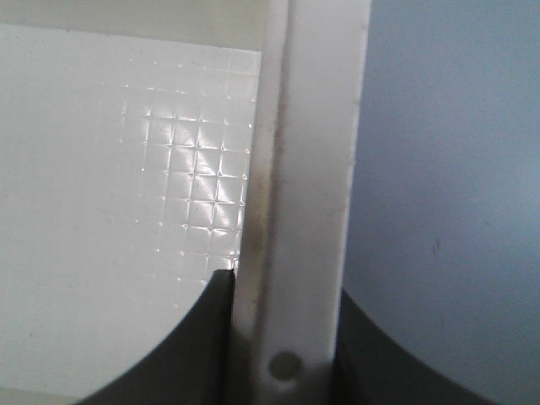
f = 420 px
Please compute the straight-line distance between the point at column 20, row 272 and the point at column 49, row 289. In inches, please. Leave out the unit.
1.0
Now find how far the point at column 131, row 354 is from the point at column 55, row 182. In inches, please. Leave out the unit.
5.2
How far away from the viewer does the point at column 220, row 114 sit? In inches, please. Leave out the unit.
12.2
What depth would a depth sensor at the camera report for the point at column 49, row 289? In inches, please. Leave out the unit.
11.6
